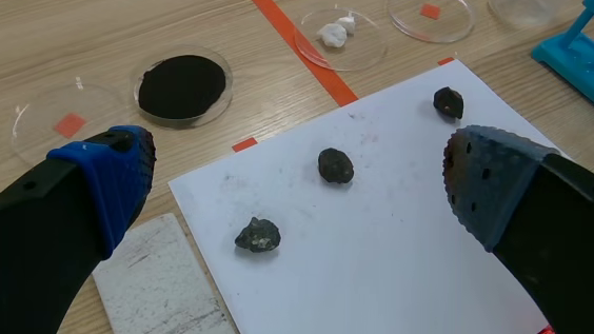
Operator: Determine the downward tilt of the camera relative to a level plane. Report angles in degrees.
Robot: 57
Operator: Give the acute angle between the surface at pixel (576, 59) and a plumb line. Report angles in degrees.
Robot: 88
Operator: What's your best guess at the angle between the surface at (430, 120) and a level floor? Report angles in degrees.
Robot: 0
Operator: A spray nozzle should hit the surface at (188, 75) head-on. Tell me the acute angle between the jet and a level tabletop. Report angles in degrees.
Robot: 89
